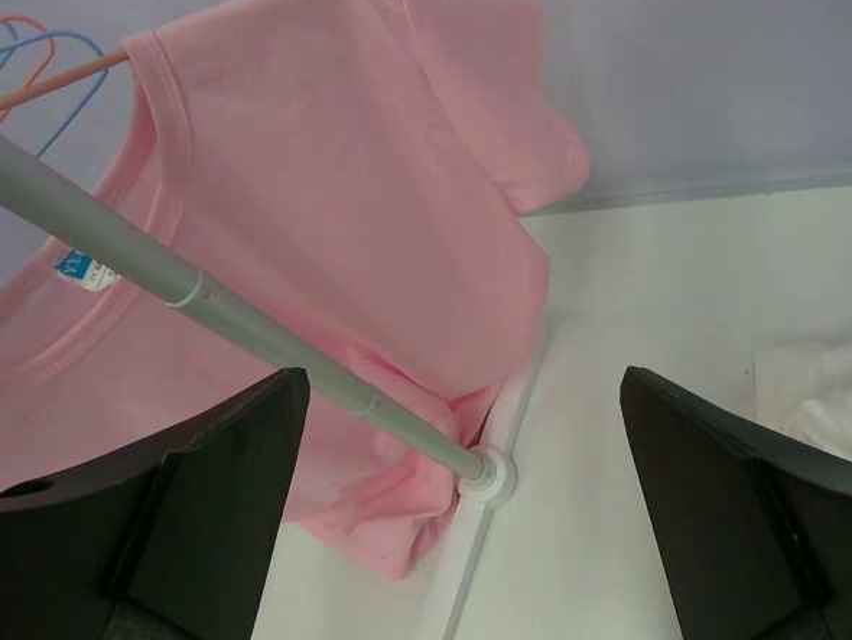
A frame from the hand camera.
(1) Across the image, toward the blue label at column 78, row 267, which way does the white garment at column 848, row 398 need to go? Left or right?
Solution: left
(2) Does moving the gripper forward 6 cm result in the fingertips passing the white garment at column 848, row 398?
Solution: nope
(3) Which direction in the image, down or up, should the white garment at column 848, row 398 be moved toward the blue label at column 78, row 267?
Solution: up
(4) do the fingertips undershoot the blue label at column 78, row 267 when the gripper goes 30 cm forward?
Solution: nope
